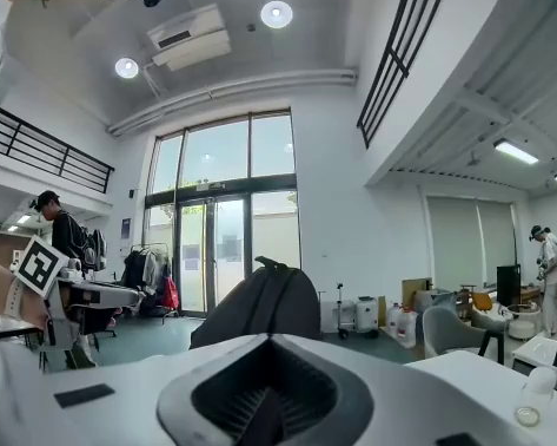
the surface at x=198, y=295 z-depth:
304 cm
depth reading for the surface at x=420, y=248:
250 cm
the surface at x=420, y=248–the surface at x=269, y=231 distance:
266 cm
